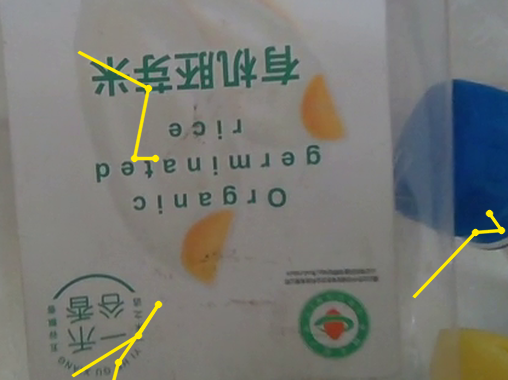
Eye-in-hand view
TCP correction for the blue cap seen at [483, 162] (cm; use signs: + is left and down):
(-5, -4)
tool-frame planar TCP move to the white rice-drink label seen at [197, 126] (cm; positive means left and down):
(0, -5)
